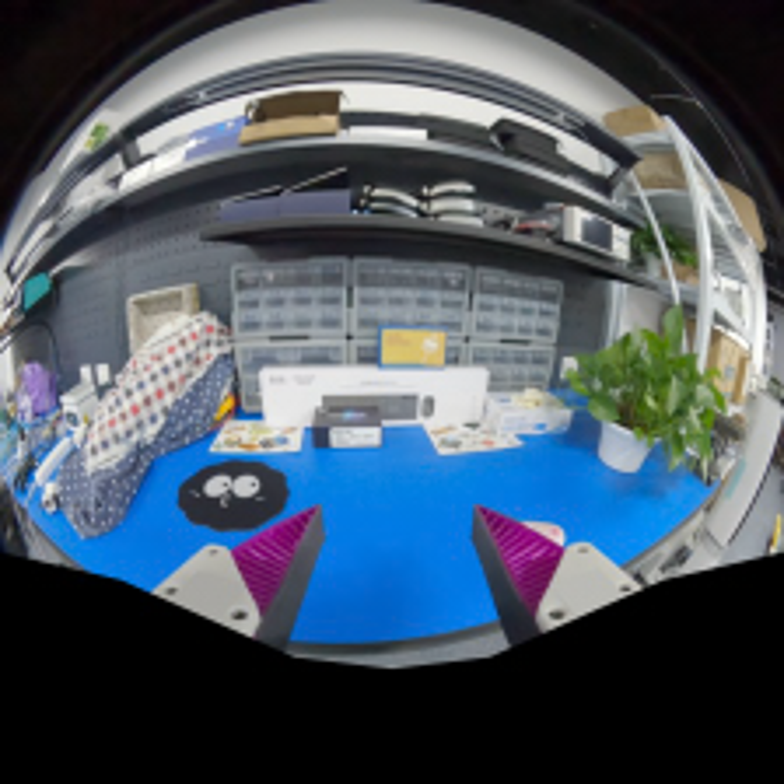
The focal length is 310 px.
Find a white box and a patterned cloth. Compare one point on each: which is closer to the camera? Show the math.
White box: pixel (449, 397), depth ≈ 73.0 cm
Patterned cloth: pixel (180, 351), depth ≈ 58.0 cm
Compare the depths: 58.0 < 73.0
Answer: patterned cloth
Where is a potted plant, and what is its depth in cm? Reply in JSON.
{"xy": [649, 407], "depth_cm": 42.0}
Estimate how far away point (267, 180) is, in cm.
67.6
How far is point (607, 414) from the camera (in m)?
0.505
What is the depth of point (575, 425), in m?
0.761
